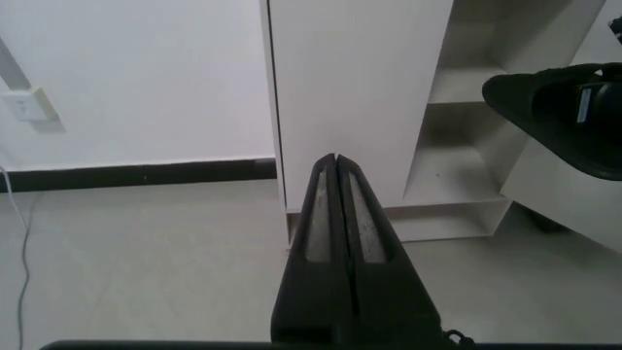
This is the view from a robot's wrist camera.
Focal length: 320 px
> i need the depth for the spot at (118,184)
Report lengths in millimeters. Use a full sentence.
Looking through the camera, the spot at (118,184) is about 763 millimeters away.
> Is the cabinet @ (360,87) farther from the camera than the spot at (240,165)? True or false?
false
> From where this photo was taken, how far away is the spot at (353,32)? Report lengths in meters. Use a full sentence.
The spot at (353,32) appears at a camera distance of 0.393 meters.
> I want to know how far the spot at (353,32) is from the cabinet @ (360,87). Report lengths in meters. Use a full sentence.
The spot at (353,32) and the cabinet @ (360,87) sit about 0.075 meters from each other.
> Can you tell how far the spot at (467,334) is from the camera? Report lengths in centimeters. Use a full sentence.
Measured from the camera, the spot at (467,334) is 55.8 centimeters away.
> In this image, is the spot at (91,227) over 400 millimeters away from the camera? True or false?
true
